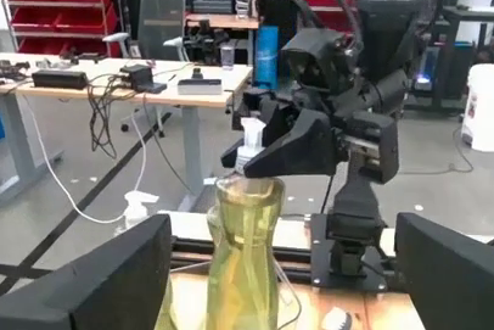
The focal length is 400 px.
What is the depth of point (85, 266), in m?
0.073
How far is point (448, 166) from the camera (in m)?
2.942
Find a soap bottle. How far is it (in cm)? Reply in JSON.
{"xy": [241, 320], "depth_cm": 38.3}
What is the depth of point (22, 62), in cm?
230.9
